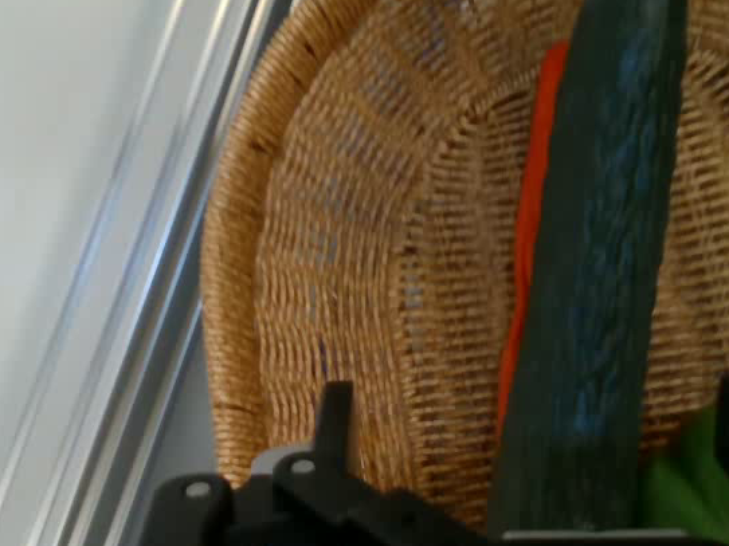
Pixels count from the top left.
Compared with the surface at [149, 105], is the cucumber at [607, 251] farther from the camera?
no

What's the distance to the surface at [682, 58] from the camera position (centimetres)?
23.3

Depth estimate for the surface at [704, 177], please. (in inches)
11.7

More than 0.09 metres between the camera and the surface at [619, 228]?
yes

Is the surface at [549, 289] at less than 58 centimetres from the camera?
yes

